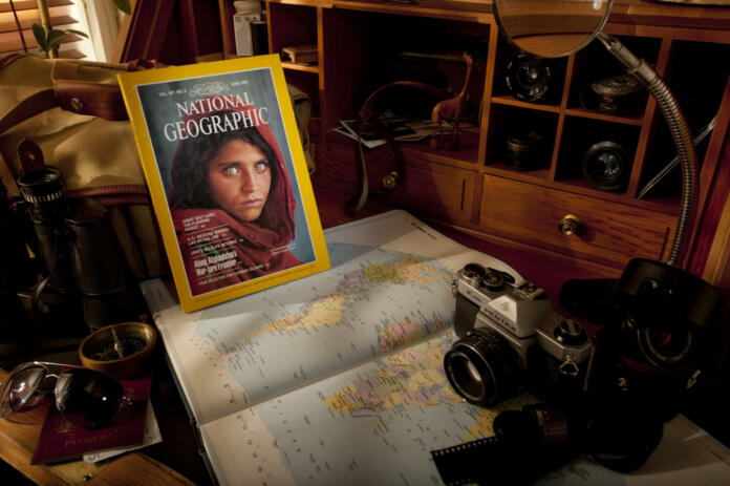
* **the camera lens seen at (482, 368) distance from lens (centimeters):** 62.9
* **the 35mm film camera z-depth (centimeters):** 65.0
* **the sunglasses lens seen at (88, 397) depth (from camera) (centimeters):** 59.7
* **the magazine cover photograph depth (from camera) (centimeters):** 79.5
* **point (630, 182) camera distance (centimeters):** 82.3
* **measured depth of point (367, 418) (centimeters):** 63.2
